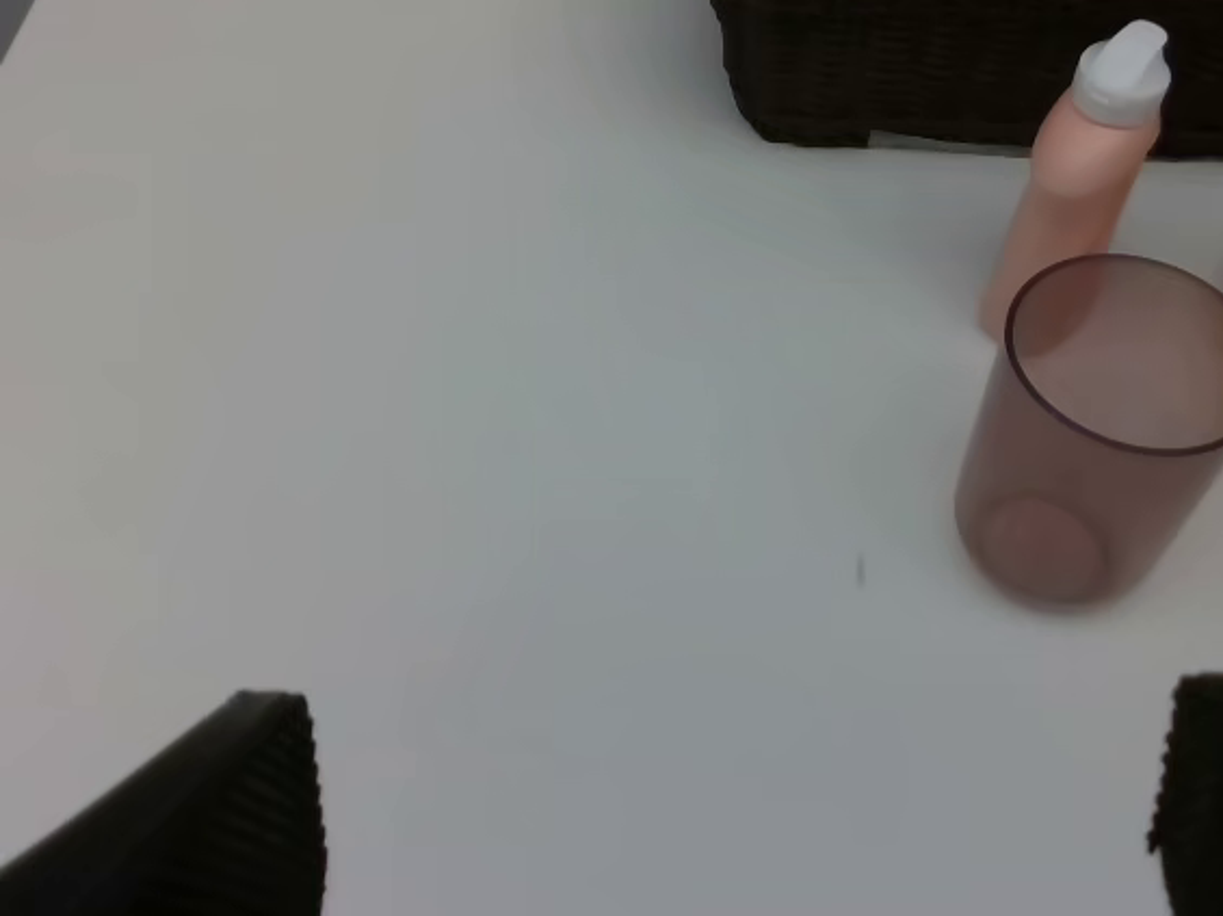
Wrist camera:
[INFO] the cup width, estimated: 6.5 centimeters
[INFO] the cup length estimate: 10.9 centimeters
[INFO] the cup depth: 38.0 centimeters
